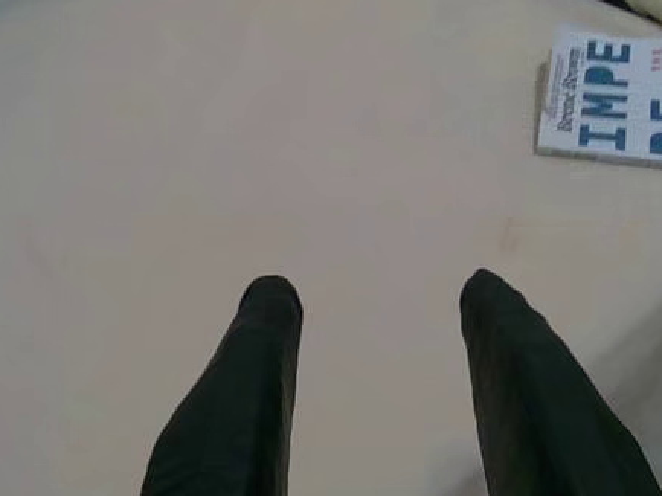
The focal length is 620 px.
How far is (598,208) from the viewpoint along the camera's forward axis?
505mm

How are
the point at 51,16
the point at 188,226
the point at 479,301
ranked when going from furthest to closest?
1. the point at 51,16
2. the point at 188,226
3. the point at 479,301

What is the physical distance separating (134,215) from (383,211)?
22.6 cm

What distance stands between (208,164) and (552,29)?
0.396m

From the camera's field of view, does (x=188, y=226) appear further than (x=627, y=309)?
Yes

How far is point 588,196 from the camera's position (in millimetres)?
513

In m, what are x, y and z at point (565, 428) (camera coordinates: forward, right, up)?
(0.069, 0.026, -0.020)

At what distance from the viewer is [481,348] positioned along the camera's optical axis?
9.4 cm

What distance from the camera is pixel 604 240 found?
0.486 meters

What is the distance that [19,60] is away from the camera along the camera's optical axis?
775 millimetres

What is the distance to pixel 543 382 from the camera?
0.247 ft

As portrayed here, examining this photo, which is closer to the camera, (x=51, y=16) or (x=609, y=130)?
(x=609, y=130)

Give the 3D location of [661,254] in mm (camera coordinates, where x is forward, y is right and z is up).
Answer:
(475, 253, -4)

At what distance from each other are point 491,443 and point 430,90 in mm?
571

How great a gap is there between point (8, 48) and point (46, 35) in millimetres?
52

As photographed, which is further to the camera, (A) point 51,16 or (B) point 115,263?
(A) point 51,16

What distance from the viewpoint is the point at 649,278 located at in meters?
0.464

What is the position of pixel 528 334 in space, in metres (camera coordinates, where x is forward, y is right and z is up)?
(0.084, 0.026, -0.012)

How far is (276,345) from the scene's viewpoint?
8.4 centimetres

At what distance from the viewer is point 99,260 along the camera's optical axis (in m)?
0.538

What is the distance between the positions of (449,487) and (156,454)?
36.9 centimetres

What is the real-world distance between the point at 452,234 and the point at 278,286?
417mm

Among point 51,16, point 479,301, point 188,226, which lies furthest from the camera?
point 51,16
